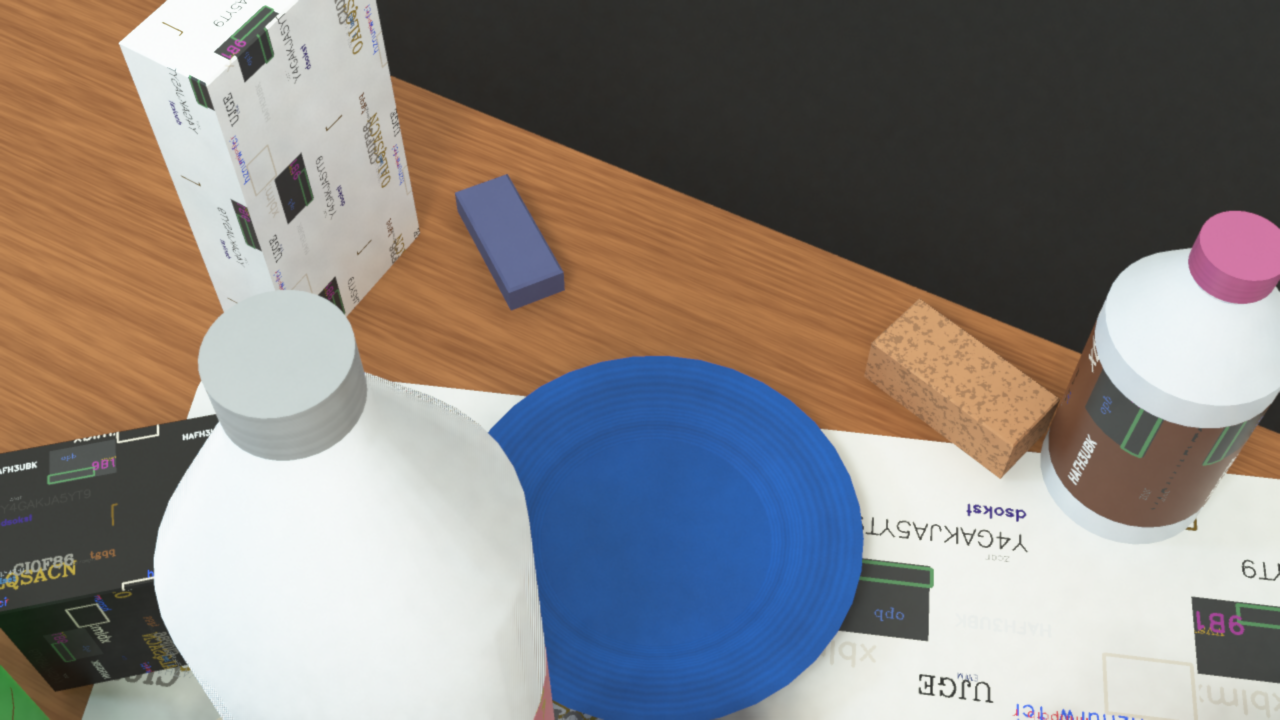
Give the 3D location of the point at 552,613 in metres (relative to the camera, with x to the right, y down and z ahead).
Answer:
(-0.034, 0.099, 0.587)

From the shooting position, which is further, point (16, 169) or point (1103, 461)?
point (16, 169)

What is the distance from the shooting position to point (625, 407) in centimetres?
63.7

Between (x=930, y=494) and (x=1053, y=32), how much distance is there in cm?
41.2

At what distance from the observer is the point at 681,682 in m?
0.567

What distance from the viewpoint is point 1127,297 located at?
54.0cm

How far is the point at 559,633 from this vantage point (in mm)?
580

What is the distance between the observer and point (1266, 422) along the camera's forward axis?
43.00 inches

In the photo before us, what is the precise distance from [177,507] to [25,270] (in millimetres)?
403

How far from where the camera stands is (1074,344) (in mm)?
1129

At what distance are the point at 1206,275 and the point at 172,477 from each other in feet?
1.219

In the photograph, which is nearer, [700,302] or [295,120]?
[295,120]

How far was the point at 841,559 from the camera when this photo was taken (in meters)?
0.594

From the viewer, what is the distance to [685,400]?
63.8 cm

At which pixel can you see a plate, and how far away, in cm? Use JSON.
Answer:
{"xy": [680, 536], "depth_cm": 61.0}

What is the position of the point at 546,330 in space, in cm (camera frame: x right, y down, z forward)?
(-4.2, -1.3, 67.3)

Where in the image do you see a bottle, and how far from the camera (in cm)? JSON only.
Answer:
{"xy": [345, 539], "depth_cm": 30.9}

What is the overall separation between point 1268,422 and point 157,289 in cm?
79.4

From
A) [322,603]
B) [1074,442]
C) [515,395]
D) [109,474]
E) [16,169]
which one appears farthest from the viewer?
[16,169]
